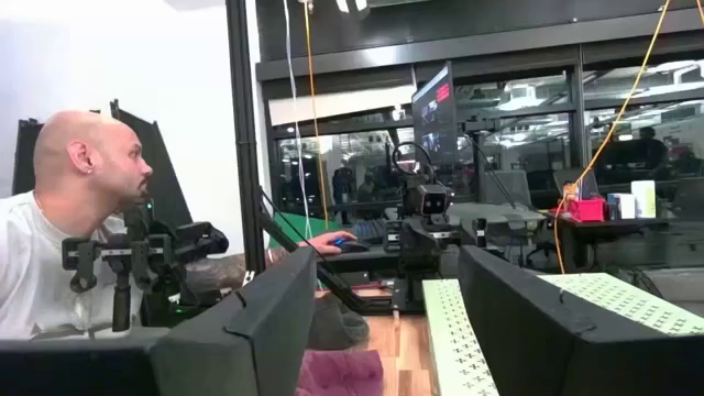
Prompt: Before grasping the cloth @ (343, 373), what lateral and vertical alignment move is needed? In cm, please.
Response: Left by 3.3 cm, down by 34.4 cm

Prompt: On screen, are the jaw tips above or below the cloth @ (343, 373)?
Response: Above

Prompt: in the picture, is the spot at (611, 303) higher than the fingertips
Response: No

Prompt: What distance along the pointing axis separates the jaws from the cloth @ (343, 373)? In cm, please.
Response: Approx. 27.9 cm

